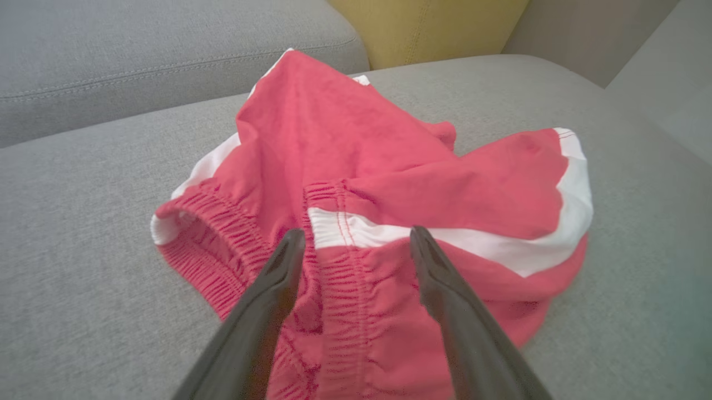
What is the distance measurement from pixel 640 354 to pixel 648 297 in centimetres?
4.9

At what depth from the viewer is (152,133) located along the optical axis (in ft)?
0.695

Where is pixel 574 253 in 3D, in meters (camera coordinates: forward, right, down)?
(0.151, 0.124, 0.024)

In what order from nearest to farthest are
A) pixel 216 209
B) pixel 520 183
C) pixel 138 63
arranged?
pixel 216 209, pixel 520 183, pixel 138 63

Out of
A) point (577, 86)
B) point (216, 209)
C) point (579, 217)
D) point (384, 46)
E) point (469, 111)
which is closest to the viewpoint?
point (216, 209)

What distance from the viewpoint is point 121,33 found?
1.064 feet

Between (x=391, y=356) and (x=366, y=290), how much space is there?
0.089ft

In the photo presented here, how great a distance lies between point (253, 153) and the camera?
0.151 meters

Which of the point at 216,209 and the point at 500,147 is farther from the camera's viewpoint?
the point at 500,147

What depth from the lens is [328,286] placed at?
10.8 cm

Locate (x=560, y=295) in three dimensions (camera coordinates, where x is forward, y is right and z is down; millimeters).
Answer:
(169, 130, 53)

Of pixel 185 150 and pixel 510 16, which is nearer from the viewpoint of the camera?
pixel 185 150

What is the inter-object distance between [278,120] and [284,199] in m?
0.065

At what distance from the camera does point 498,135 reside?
0.262 metres

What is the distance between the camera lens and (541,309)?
0.143 meters

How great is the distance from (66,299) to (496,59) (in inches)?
22.28

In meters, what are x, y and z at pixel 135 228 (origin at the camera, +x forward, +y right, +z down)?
(0.152, -0.127, 0.009)

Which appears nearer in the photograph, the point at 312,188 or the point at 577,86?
the point at 312,188

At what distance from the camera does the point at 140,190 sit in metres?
0.169

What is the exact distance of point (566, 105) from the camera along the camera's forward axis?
0.338 meters

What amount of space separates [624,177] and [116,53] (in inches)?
23.00

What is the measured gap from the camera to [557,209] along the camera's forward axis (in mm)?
148

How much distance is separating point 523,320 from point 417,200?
0.084 meters
